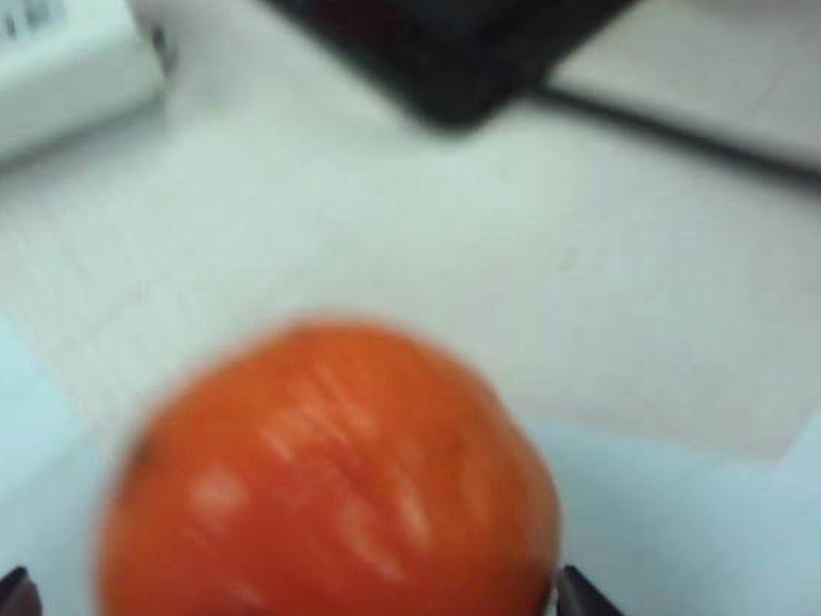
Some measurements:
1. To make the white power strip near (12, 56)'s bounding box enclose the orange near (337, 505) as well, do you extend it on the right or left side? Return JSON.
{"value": "right"}
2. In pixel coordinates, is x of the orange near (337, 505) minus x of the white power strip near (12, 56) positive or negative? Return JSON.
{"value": "positive"}
